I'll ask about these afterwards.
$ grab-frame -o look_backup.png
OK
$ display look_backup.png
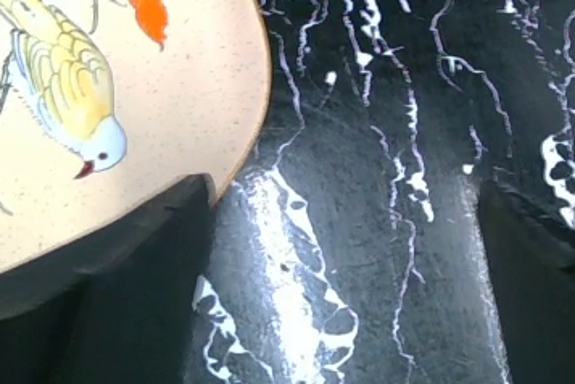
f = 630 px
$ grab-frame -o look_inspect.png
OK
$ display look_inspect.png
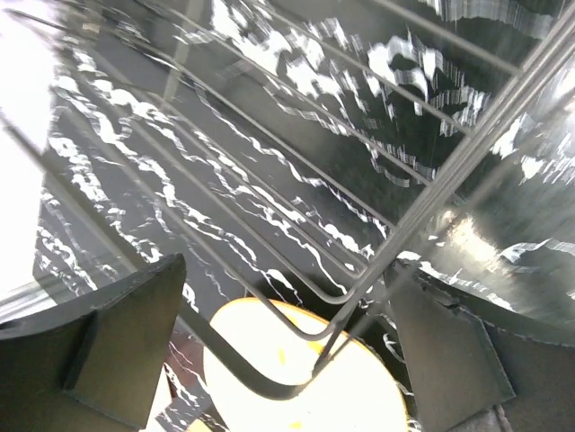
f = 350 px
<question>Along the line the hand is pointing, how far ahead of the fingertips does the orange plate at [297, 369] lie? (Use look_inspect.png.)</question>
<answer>Along where the gripper points, the separation between its tips and the orange plate at [297, 369] is 2.0 cm.</answer>
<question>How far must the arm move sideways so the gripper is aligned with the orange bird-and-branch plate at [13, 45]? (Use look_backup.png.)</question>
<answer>The lateral shift required before the jaws line up with the orange bird-and-branch plate at [13, 45] is 14.2 cm to the left.</answer>
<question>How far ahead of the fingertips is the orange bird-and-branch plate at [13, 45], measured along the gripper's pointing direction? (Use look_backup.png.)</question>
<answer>The approach depth from the fingertips to the orange bird-and-branch plate at [13, 45] is about 11.0 cm.</answer>
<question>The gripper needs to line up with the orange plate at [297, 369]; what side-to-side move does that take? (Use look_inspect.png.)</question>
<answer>In the left-right direction, the orange plate at [297, 369] is displaced from the claw by 0.9 cm to the right.</answer>
